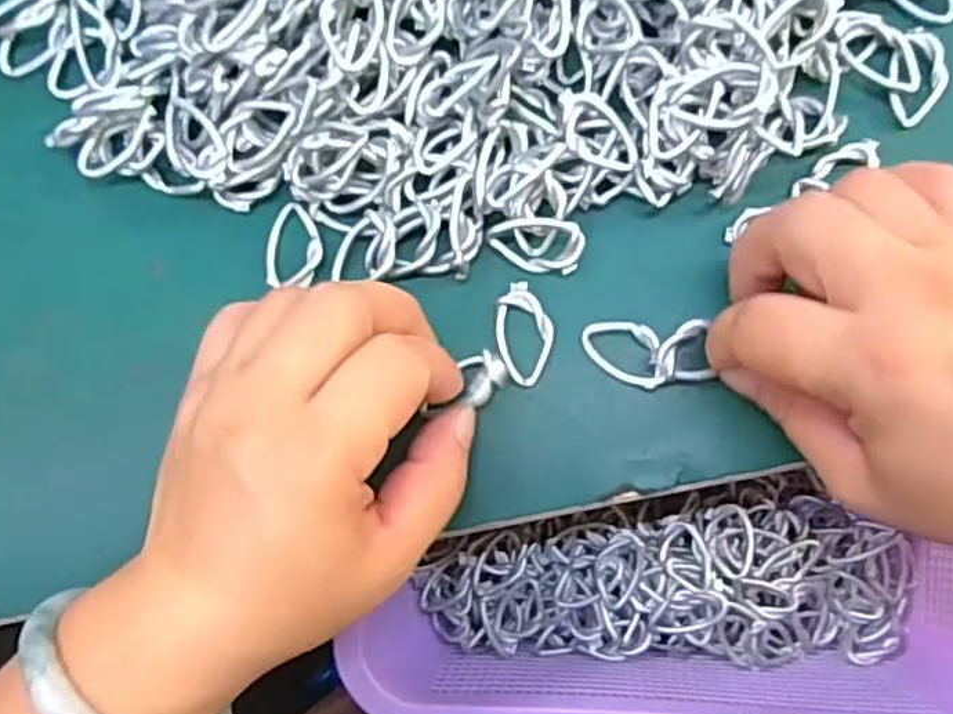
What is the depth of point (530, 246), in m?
0.259
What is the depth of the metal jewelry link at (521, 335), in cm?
26.7
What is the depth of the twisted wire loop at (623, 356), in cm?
26.3
